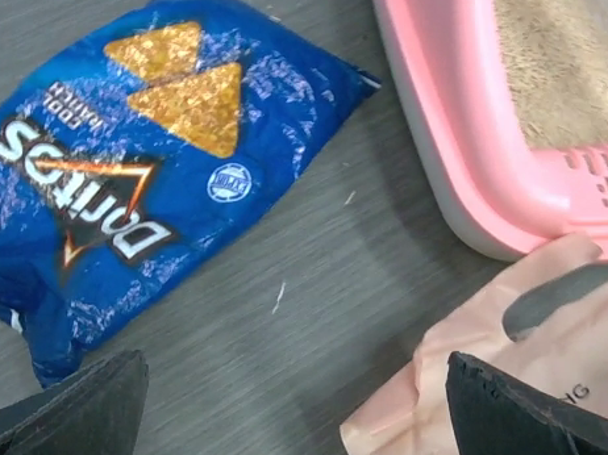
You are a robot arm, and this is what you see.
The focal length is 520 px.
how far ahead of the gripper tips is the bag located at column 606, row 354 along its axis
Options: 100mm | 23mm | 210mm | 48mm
48mm
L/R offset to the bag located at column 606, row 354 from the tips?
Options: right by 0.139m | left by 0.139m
right by 0.139m
